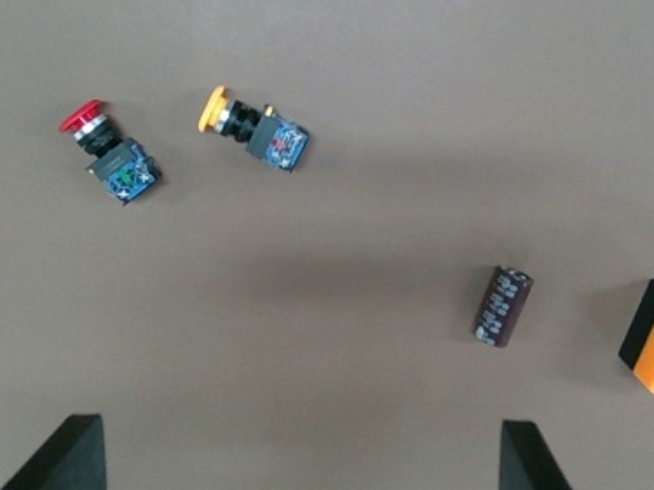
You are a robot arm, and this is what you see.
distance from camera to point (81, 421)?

15.4 centimeters

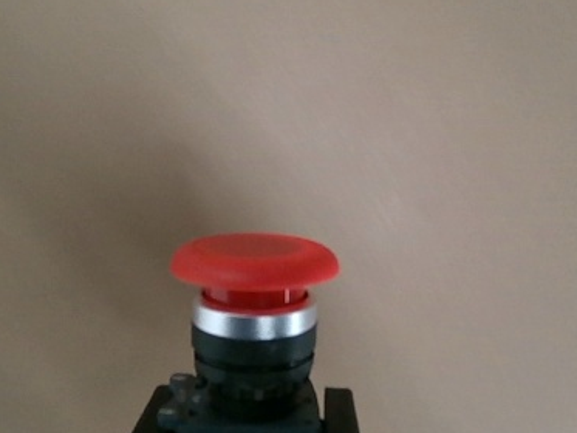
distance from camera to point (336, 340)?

29.5 centimeters

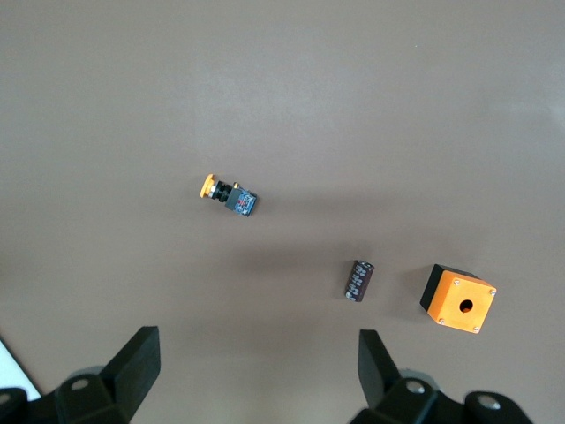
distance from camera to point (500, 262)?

56.6 centimeters

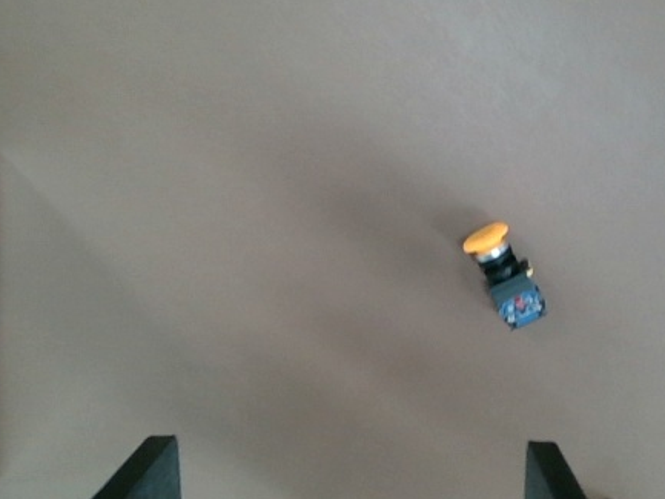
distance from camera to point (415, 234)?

48.9 centimeters

